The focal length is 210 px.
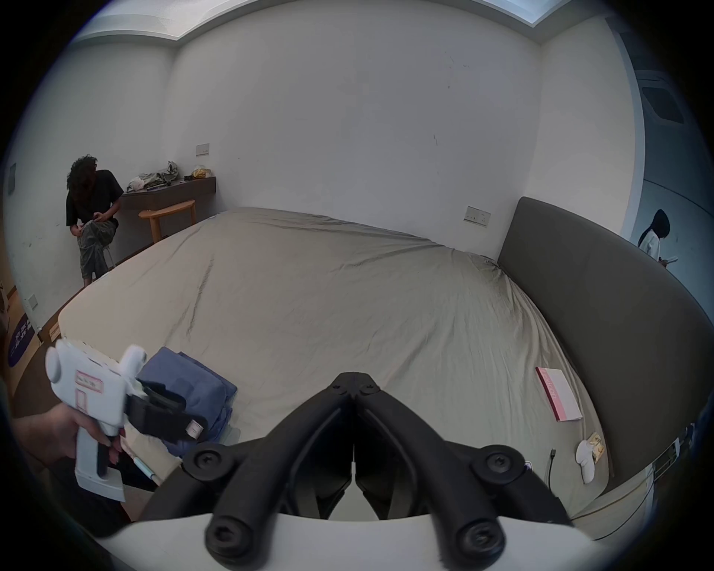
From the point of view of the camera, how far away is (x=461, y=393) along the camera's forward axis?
1.366 ft

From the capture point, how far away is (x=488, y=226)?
121.6 cm

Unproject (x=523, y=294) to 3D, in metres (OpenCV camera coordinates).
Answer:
(0.873, 0.046, 0.890)

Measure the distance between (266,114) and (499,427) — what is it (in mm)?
1933

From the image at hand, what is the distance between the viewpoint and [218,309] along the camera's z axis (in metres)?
0.52

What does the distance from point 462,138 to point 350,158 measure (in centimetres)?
71.8

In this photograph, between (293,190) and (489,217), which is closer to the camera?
(489,217)

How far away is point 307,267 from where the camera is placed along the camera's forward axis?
2.591 feet

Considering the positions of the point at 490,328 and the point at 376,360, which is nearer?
the point at 376,360

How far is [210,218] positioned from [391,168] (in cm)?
123.2

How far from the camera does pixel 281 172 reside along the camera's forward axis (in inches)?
50.28

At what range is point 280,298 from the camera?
0.61 metres

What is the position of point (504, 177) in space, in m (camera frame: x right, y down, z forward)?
(0.949, -0.700, 1.027)

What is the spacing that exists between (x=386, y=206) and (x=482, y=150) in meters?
0.74

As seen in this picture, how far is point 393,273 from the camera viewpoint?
85.8 centimetres

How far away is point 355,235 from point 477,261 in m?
0.78

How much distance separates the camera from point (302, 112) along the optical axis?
3.412ft

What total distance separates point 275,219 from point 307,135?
0.60m

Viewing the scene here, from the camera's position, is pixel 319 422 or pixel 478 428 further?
pixel 478 428

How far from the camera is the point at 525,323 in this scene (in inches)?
26.97

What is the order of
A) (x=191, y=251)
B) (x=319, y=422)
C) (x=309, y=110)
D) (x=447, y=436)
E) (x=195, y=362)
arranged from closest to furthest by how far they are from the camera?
(x=319, y=422) → (x=447, y=436) → (x=195, y=362) → (x=191, y=251) → (x=309, y=110)

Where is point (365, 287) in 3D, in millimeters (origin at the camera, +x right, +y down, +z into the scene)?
(28, 7, 729)

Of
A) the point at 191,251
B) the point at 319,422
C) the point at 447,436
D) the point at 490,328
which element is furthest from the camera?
the point at 191,251
